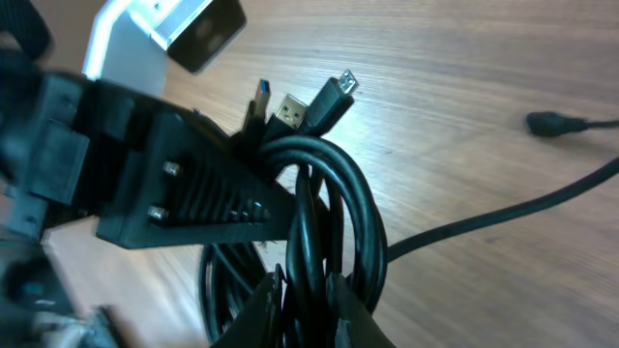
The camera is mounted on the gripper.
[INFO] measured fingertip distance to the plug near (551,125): 27.5 centimetres
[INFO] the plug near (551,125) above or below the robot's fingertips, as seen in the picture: above
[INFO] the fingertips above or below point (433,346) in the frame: above
